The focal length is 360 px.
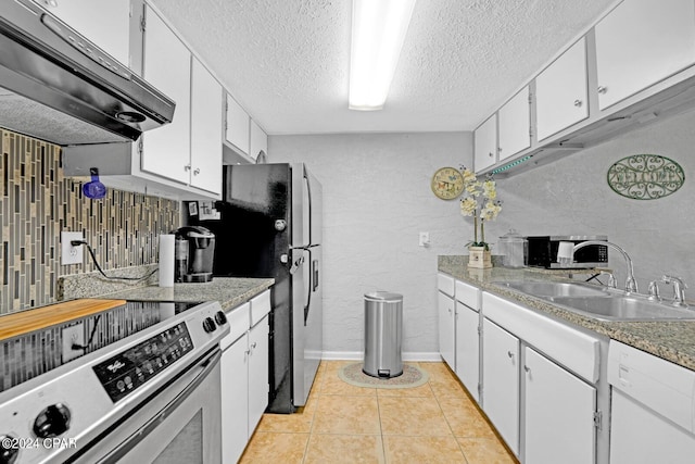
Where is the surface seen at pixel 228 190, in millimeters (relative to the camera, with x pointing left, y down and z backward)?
(796, -276, -2410)

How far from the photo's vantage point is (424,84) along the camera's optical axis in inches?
95.0

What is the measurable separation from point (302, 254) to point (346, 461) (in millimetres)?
1249

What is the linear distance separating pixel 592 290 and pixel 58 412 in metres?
2.22

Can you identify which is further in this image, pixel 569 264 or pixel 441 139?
pixel 441 139

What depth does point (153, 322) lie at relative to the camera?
3.52 ft

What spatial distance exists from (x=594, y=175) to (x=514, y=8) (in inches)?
42.5

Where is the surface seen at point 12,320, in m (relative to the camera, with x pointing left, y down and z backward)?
(1.01, 0.26, -1.08)

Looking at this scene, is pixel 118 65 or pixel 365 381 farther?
pixel 365 381

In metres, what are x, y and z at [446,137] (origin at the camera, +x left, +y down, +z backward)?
(-0.96, -0.91, -3.48)

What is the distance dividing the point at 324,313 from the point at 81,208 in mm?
2347

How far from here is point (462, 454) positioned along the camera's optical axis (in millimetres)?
1949

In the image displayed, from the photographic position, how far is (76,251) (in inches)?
59.5

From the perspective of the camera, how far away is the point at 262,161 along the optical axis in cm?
322

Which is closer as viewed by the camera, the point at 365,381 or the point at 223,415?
the point at 223,415

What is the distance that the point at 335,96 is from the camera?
2619 mm

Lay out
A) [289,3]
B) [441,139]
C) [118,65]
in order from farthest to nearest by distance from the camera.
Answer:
[441,139] → [289,3] → [118,65]

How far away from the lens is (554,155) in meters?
2.47

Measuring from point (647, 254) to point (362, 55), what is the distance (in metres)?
1.76

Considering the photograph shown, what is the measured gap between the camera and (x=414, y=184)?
3.49 meters

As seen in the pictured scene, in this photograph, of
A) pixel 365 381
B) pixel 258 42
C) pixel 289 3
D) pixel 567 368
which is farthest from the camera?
pixel 365 381

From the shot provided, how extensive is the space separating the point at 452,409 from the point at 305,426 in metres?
1.00

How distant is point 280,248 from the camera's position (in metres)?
2.34
